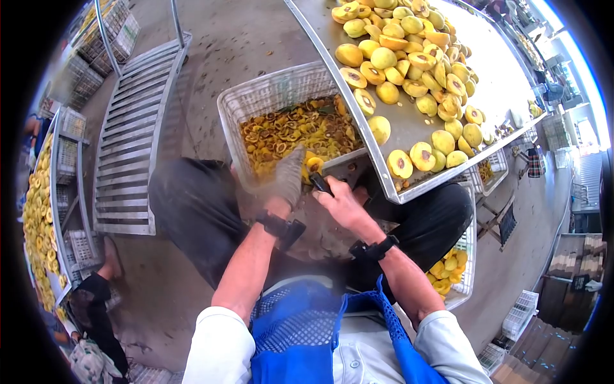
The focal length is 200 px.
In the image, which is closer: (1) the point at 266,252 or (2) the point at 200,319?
(2) the point at 200,319

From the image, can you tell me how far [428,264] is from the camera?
41.0cm

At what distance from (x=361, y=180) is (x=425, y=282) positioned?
0.559 m

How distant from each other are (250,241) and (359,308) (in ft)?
0.827

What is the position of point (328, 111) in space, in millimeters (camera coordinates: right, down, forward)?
(56, -381, 815)

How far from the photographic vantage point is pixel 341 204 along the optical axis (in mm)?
377

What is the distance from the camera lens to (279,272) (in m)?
0.407

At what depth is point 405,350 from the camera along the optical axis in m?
0.167

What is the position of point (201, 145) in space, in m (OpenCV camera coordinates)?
(-0.520, -0.234, 0.765)

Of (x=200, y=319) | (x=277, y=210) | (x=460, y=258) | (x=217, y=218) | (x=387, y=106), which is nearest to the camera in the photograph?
(x=200, y=319)

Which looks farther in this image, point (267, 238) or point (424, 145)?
point (424, 145)

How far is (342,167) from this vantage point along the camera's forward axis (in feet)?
2.681

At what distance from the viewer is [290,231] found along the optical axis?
400 mm

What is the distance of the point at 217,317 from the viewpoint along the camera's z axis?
238mm

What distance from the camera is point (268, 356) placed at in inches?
7.41

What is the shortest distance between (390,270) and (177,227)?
1.337ft

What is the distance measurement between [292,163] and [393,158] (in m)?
0.215

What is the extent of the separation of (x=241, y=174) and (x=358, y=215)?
0.339 m

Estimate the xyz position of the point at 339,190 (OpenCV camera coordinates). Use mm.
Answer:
(47, -14, 390)

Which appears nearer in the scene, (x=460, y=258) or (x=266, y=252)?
(x=266, y=252)

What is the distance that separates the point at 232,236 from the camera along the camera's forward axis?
1.155 feet

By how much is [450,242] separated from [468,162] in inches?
8.96

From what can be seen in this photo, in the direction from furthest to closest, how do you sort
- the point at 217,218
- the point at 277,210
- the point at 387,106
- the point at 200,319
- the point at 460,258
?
the point at 460,258
the point at 387,106
the point at 277,210
the point at 217,218
the point at 200,319
